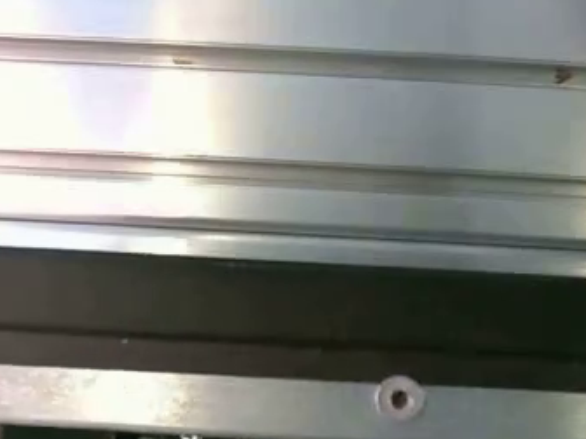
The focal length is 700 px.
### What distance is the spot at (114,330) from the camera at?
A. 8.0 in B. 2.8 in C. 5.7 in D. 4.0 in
B

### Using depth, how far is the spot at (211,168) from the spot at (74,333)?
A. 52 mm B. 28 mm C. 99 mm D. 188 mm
D

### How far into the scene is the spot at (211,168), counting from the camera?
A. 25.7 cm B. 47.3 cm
A

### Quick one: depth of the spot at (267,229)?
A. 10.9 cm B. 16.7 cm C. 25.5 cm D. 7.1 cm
C

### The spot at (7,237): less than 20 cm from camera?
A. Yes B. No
B

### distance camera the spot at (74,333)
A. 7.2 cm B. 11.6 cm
A

